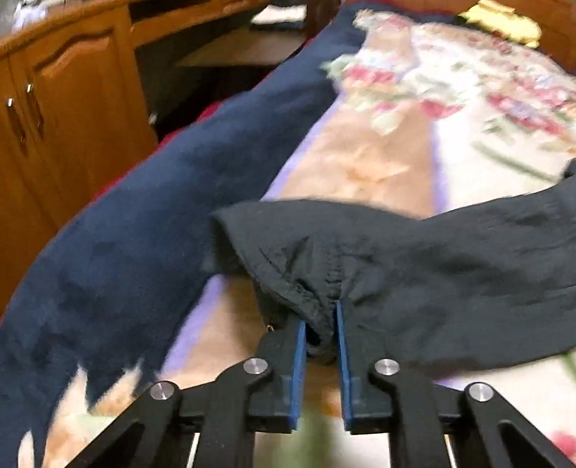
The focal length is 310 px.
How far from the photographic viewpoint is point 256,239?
0.521 feet

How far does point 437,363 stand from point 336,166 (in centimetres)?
20.2

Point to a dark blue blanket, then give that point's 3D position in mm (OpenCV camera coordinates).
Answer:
(141, 208), at (-121, -20, 233)

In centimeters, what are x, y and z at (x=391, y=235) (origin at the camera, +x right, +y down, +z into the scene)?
(6.1, 0.1, 17.7)

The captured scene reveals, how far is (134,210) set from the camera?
0.23 metres

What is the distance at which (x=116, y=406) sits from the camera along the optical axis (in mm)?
131

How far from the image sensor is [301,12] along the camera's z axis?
3.557ft

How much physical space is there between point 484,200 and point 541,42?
1.70 m

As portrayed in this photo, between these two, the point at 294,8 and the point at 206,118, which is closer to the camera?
the point at 206,118

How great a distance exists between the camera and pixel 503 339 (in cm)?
14.4

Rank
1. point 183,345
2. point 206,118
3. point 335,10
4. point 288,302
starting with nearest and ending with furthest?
point 288,302 < point 183,345 < point 206,118 < point 335,10

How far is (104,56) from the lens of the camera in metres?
0.58

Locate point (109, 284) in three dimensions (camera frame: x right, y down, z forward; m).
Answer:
(-0.122, 0.033, 0.181)

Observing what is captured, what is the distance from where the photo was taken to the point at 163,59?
876 mm

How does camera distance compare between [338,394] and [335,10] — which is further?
[335,10]

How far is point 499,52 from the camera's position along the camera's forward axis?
2.814ft

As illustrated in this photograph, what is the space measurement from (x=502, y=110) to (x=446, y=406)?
543 millimetres

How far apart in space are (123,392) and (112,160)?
2.537 feet
